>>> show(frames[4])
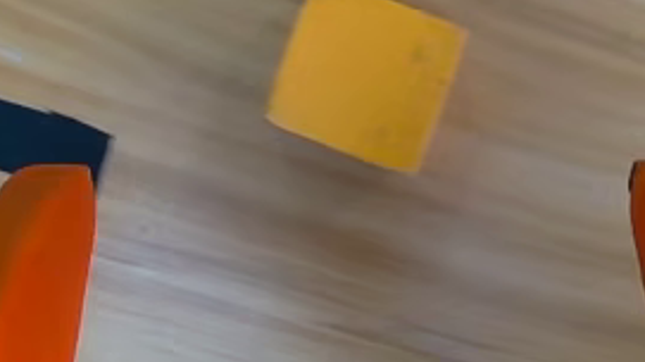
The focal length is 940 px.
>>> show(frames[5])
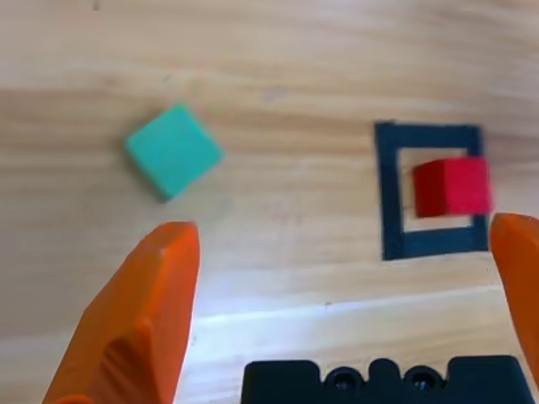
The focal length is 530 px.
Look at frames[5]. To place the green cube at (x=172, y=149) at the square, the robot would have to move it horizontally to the right in the image.
